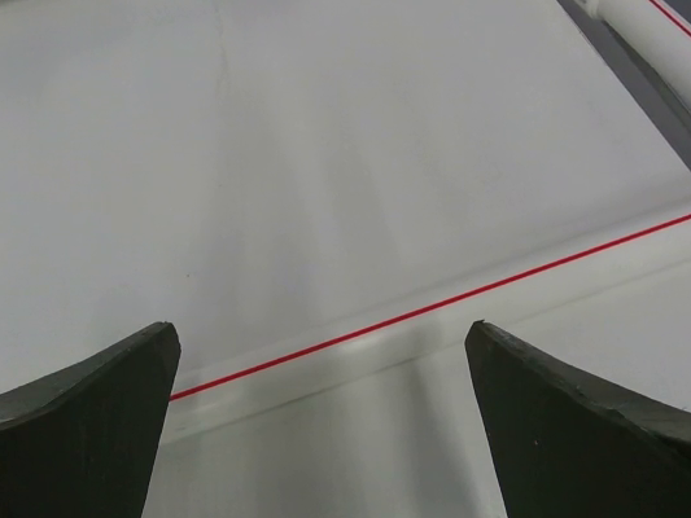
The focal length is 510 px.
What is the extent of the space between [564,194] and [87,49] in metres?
0.318

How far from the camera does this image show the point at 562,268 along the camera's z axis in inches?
8.77

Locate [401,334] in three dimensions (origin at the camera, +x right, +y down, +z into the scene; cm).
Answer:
(2.3, 3.2, 21.5)

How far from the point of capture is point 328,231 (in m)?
0.247

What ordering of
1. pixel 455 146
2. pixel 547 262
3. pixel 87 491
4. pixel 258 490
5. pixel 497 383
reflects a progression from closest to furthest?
1. pixel 87 491
2. pixel 497 383
3. pixel 258 490
4. pixel 547 262
5. pixel 455 146

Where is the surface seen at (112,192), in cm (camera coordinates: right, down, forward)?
(-12.8, -3.7, 27.4)

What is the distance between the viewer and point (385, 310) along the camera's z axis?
222 millimetres

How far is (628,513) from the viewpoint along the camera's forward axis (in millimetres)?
72

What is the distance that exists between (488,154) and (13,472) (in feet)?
0.798

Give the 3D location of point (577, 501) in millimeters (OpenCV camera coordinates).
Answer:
(40, 42, 86)

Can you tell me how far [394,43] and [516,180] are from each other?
0.125 metres

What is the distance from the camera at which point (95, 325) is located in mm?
232

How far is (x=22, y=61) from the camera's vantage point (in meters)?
0.344

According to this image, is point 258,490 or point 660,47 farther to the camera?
point 660,47

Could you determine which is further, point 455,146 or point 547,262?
point 455,146

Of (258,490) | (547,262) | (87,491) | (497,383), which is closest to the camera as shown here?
(87,491)

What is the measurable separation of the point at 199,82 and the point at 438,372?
0.751 feet

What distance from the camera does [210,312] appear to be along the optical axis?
23.0cm

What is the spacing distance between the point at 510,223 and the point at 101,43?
29.7 centimetres

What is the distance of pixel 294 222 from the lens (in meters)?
0.252

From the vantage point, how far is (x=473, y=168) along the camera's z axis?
0.259 m

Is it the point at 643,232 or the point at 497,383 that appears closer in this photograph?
the point at 497,383

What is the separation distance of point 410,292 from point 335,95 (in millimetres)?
135
